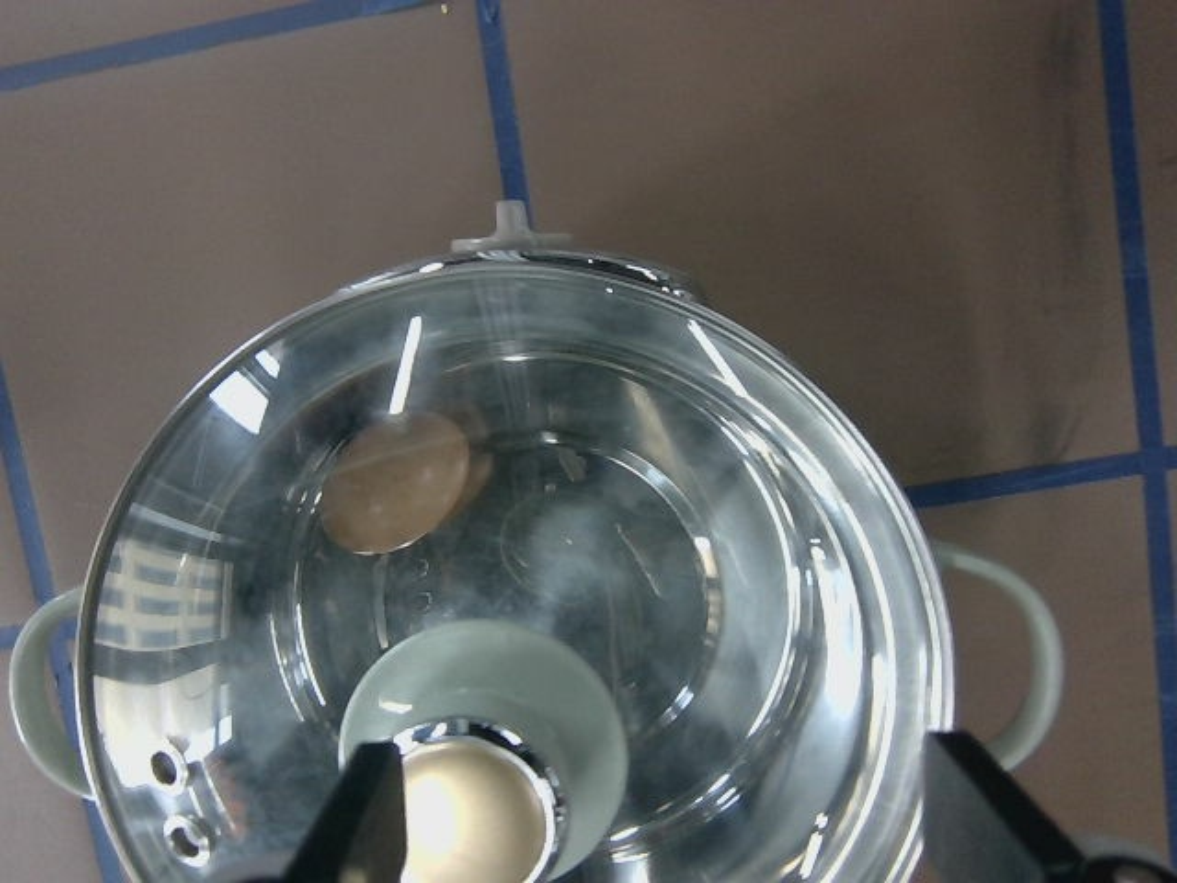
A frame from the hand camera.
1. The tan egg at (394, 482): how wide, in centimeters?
4.1
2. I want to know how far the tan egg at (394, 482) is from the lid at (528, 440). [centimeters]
5.3
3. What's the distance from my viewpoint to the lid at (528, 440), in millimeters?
316
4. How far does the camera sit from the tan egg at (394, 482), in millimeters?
291
